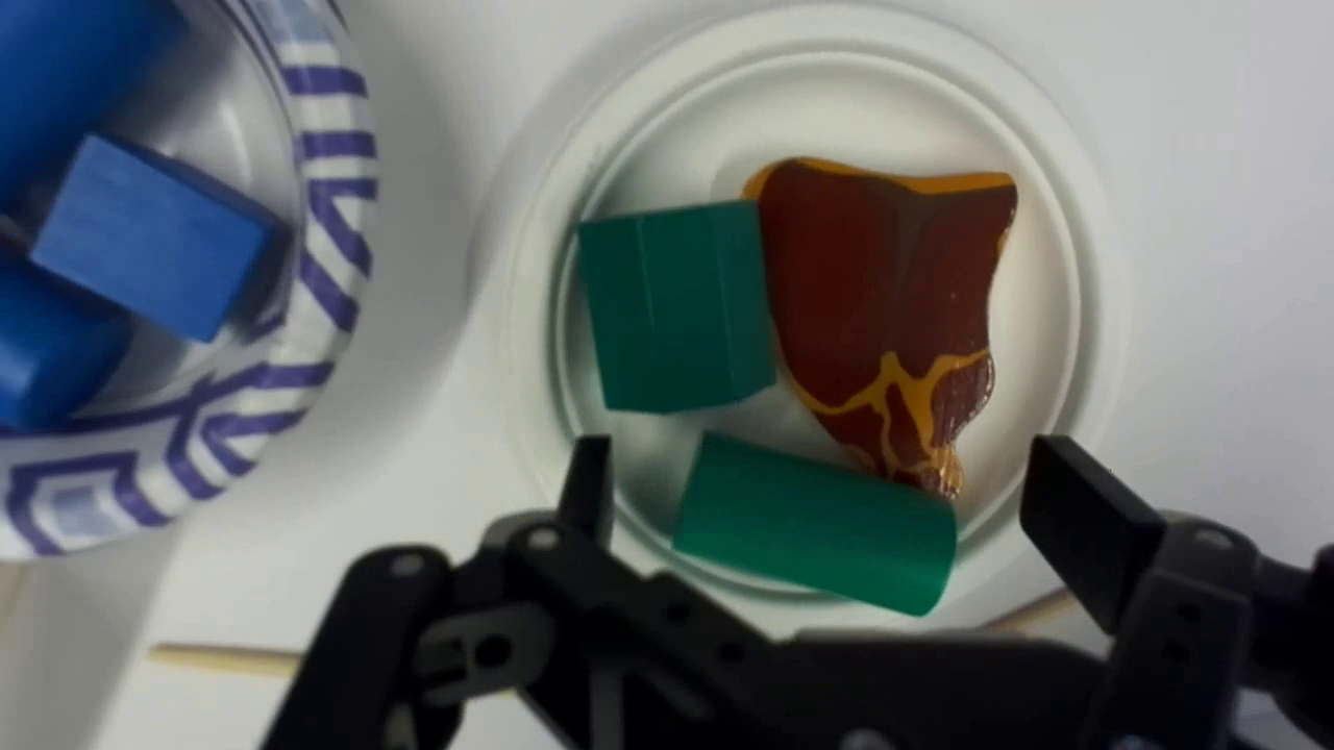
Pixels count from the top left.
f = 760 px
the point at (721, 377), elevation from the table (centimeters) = 3.8
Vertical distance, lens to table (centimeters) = 19.0
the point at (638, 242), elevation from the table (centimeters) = 3.4
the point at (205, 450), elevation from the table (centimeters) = 4.3
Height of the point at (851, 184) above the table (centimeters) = 1.9
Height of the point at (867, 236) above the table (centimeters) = 2.2
